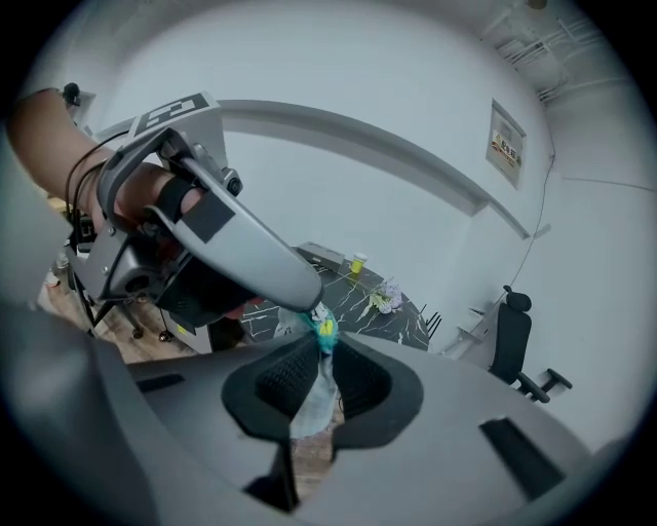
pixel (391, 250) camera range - 0.982 m
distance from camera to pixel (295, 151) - 0.811 m
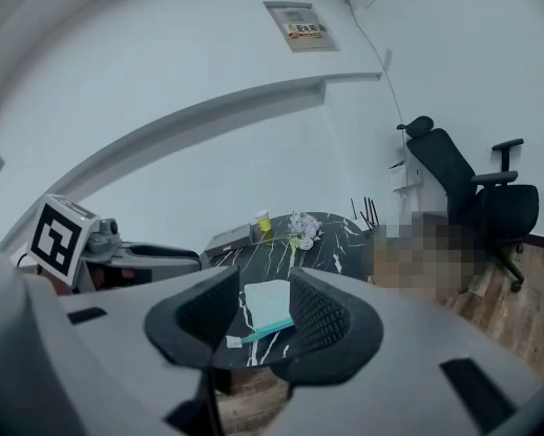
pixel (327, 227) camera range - 0.641 m
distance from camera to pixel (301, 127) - 0.947 m
